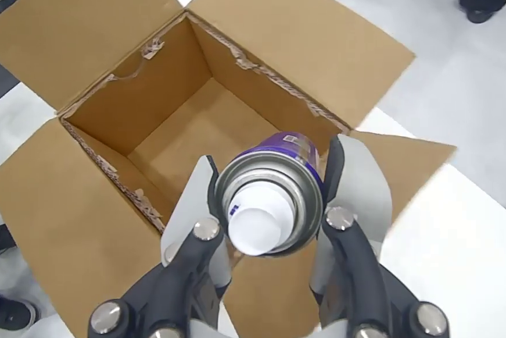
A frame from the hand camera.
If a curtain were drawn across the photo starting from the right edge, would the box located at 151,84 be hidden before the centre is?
no
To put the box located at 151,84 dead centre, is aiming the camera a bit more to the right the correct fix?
no
